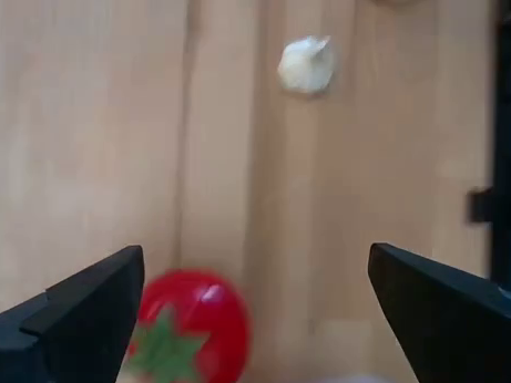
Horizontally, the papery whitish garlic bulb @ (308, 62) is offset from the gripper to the right.
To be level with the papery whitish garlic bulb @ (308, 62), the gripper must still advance 6 inches.
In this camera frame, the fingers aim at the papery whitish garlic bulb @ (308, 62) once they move up.
